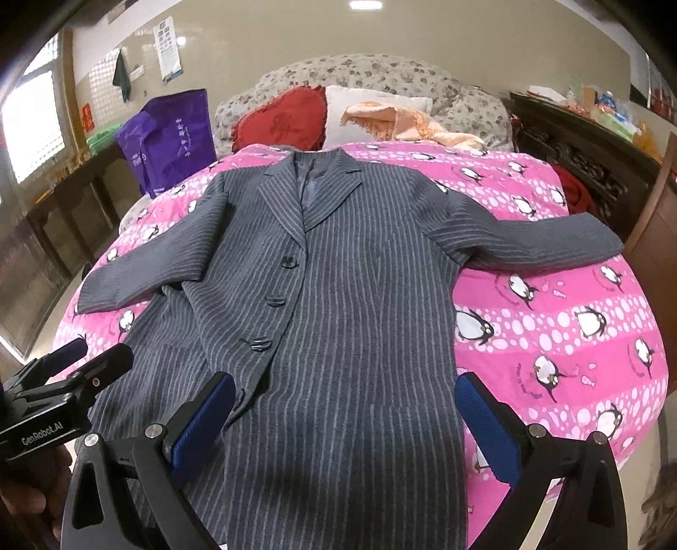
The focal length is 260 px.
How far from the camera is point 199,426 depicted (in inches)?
2.94

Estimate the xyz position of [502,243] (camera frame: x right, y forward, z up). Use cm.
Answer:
(21.0, 28.8, 7.4)

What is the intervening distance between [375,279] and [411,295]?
1.89 inches

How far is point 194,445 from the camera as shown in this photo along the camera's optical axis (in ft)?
0.23

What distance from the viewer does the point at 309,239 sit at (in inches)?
14.42

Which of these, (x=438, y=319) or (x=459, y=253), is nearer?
(x=438, y=319)

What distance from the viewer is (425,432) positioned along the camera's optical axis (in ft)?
0.60

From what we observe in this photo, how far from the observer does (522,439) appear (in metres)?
0.06

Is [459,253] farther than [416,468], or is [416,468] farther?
[459,253]

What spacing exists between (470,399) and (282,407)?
0.15 meters

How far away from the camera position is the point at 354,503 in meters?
0.15

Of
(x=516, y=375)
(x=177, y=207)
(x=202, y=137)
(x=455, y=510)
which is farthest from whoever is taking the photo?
(x=202, y=137)

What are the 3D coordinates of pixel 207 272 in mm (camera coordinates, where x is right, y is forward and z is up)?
(-193, 342, 40)

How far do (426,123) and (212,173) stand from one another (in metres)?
0.66

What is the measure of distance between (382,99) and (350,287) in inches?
33.23

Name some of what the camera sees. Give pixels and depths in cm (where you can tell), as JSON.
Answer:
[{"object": "red heart cushion", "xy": [282, 120], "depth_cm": 80.4}, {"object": "orange cloth", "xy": [393, 115], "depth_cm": 65.5}, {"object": "purple bag", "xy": [169, 135], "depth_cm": 56.1}, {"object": "dark wooden cabinet", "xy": [592, 156]}]

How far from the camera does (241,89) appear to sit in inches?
34.57

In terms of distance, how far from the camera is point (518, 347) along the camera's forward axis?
24.9 centimetres
